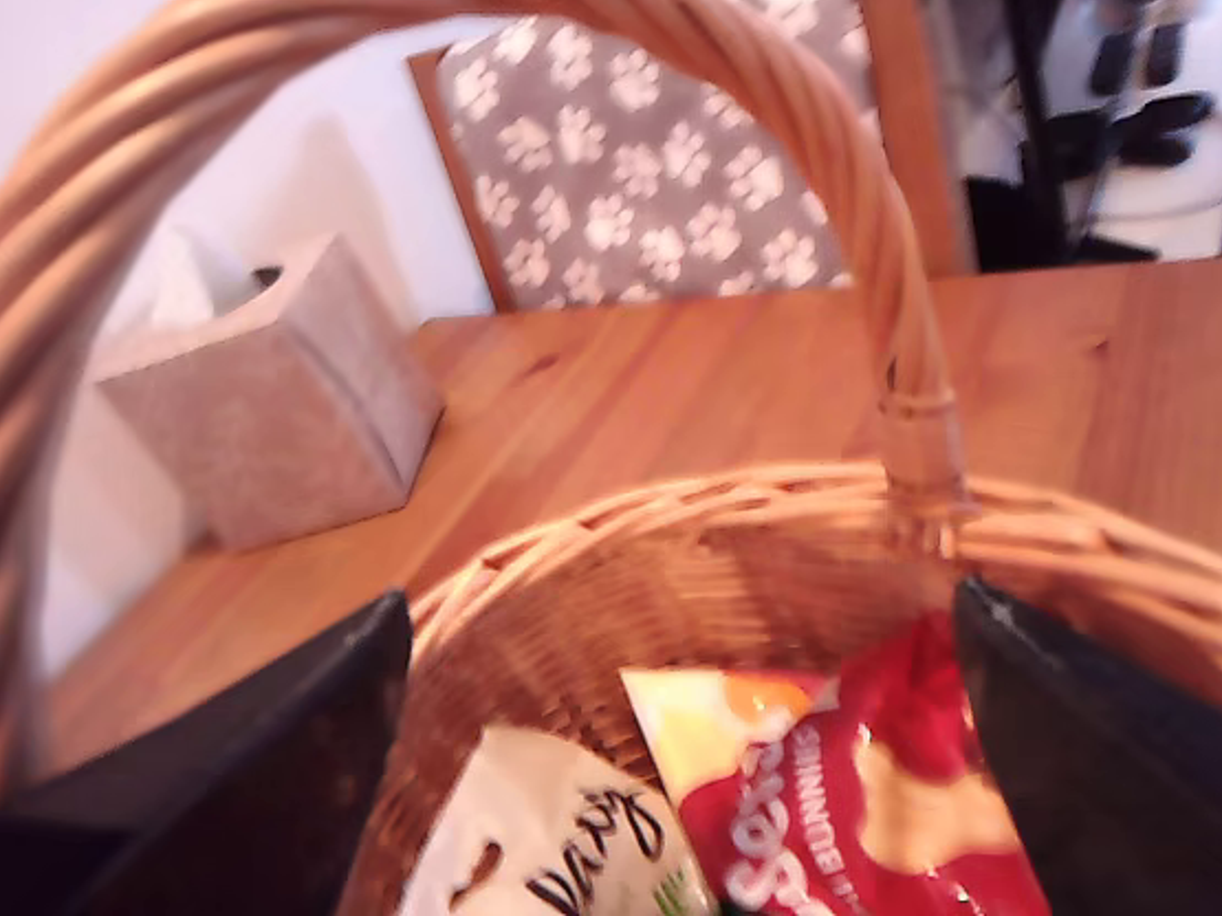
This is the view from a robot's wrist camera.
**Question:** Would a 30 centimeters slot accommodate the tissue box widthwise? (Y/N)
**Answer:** Y

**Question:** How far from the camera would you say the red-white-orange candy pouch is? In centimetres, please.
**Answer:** I'd estimate 20.2 centimeters.

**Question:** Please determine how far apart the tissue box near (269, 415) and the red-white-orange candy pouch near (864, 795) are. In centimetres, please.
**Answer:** approx 38.5 centimeters

